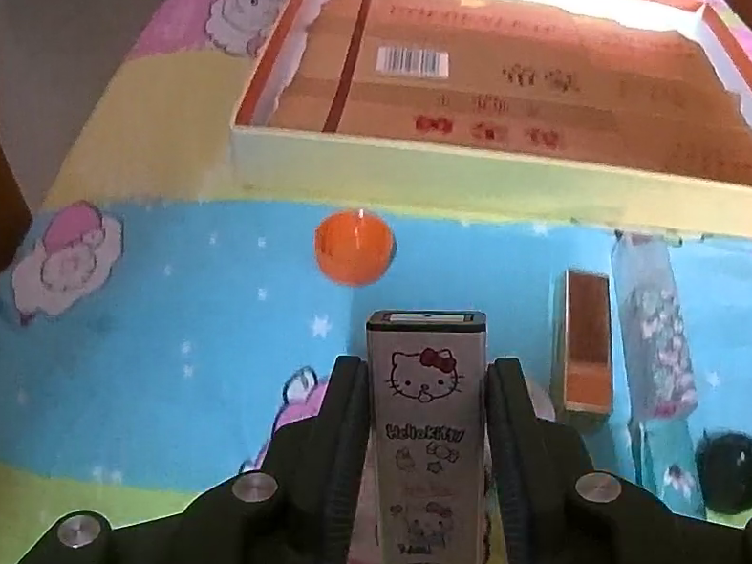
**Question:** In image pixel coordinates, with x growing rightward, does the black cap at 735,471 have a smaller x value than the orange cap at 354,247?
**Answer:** no

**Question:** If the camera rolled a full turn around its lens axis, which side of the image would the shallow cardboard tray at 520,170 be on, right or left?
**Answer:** right

